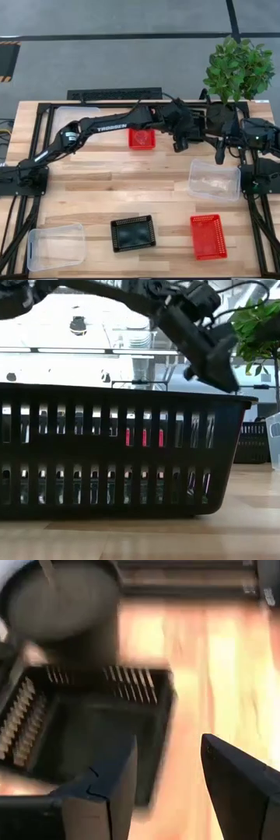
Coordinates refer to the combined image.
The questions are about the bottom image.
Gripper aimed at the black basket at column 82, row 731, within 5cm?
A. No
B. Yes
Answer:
A.
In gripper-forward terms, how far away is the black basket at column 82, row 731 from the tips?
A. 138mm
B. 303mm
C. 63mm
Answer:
A.
